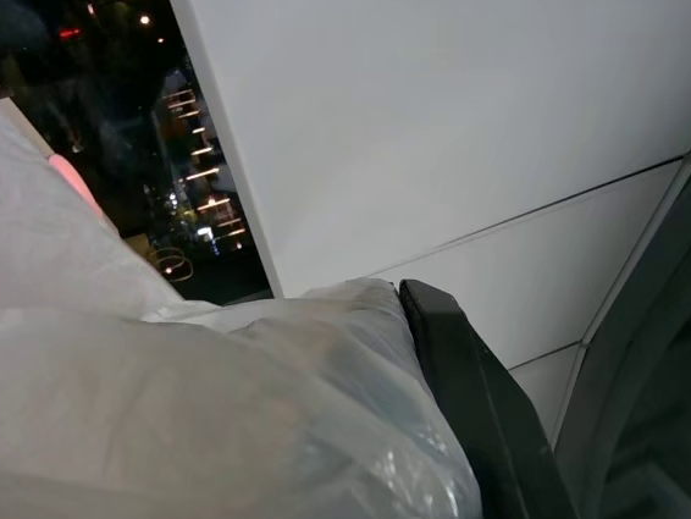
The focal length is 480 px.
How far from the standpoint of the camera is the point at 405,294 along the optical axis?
0.086 metres

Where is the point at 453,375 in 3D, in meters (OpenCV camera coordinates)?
(0.016, 0.017, 0.069)

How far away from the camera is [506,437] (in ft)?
0.205

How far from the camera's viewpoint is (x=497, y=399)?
6.6 centimetres

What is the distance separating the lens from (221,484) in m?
0.070

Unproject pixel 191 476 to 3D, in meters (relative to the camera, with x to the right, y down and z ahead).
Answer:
(-0.023, 0.033, 0.073)

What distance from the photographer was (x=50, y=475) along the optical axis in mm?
80

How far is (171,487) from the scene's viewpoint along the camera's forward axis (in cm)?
7.2

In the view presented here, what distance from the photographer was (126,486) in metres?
0.074

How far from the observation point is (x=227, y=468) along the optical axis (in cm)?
7.3

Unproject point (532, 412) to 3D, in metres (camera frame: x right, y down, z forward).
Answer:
(0.026, 0.021, 0.066)

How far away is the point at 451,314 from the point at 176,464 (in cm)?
5.0

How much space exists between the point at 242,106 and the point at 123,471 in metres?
0.912

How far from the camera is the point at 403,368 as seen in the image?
0.073m

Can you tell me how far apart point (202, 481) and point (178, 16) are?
85.4cm
